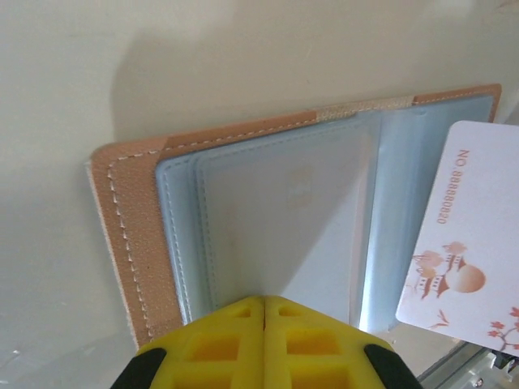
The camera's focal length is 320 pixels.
Camera-to-card holder @ x=129, y=235 range (centimeters)? Just the number. -> 7.3
What is the distance between the camera and the surface at x=207, y=69 (centimeters)? Just the number. -> 7.3
Where along the depth axis is the surface at x=129, y=248, counting from the camera (centimeters)? Just the number. -> 7.4
Report the depth value at the surface at x=338, y=342. In centimeters, please. Just the number. -> 6.6
Now determine: the surface at x=299, y=207 or the surface at x=76, y=153, which is farther from the camera? -> surface at x=299, y=207
